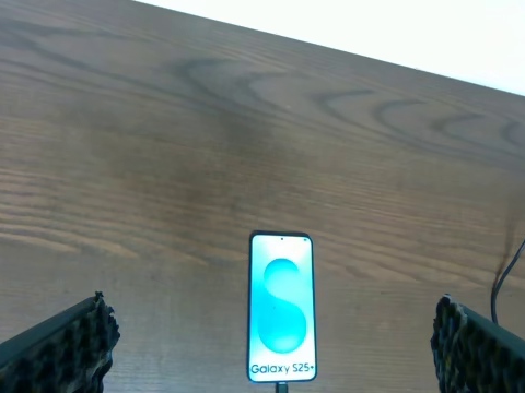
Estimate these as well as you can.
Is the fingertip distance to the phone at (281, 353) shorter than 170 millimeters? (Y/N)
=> N.
